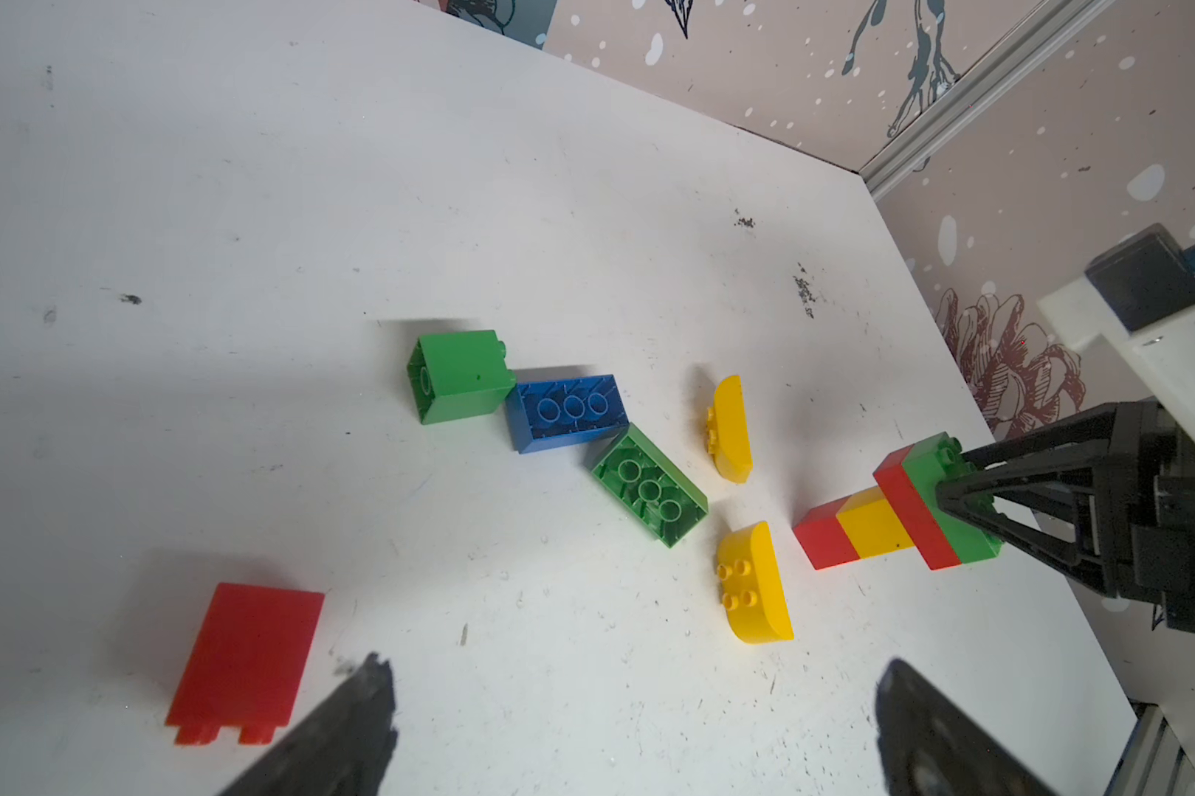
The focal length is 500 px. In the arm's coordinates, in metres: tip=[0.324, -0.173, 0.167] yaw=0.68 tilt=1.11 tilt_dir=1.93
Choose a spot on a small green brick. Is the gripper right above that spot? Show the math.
Small green brick: at (932, 462)
Going straight down, the gripper lands at: (435, 709)
Gap right in the image ≈ 0.228 m
Gap up in the image ≈ 0.114 m
Image right, in the arm's axes = (cos(yaw), sin(yaw)) = (cos(0.68), sin(0.68)) = (0.778, 0.629)
Image up, in the arm's axes = (-sin(yaw), cos(yaw)) = (-0.629, 0.778)
Move = gap right · image right + gap up · image up = 0.228 · (0.778, 0.629) + 0.114 · (-0.629, 0.778) = (0.106, 0.232) m
Target = tip + move = (0.324, -0.173) + (0.106, 0.232) = (0.430, 0.059) m
Distance to move = √(0.106² + 0.232²) = 0.255 m
Lined up (within 0.02 m)? 0.255 ≥ 0.02, so no
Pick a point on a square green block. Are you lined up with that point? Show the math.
Square green block: at (460, 376)
Going straight down, the gripper lands at: (435, 709)
Gap right in the image ≈ -0.022 m (measured parallel to the ground, though from here the point appears right of the landing spot)
Gap up in the image ≈ 0.127 m
Image right, in the arm's axes = (cos(yaw), sin(yaw)) = (cos(0.68), sin(0.68)) = (0.778, 0.629)
Image up, in the arm's axes = (-sin(yaw), cos(yaw)) = (-0.629, 0.778)
Move = gap right · image right + gap up · image up = -0.022 · (0.778, 0.629) + 0.127 · (-0.629, 0.778) = (-0.097, 0.085) m
Target = tip + move = (0.324, -0.173) + (-0.097, 0.085) = (0.227, -0.088) m
Distance to move = √((-0.097)² + 0.085²) = 0.129 m
Lined up (within 0.02 m)? 0.129 ≥ 0.02, so no
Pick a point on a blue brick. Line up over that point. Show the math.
Blue brick: at (558, 413)
Going straight down, the gripper lands at: (435, 709)
Gap right in the image ≈ 0.033 m
Gap up in the image ≈ 0.130 m
Image right, in the arm's axes = (cos(yaw), sin(yaw)) = (cos(0.68), sin(0.68)) = (0.778, 0.629)
Image up, in the arm's axes = (-sin(yaw), cos(yaw)) = (-0.629, 0.778)
Move = gap right · image right + gap up · image up = 0.033 · (0.778, 0.629) + 0.130 · (-0.629, 0.778) = (-0.056, 0.122) m
Target = tip + move = (0.324, -0.173) + (-0.056, 0.122) = (0.268, -0.051) m
Distance to move = √((-0.056)² + 0.122²) = 0.134 m
Lined up already (within 0.02 m)? 0.134 ≥ 0.02, so no
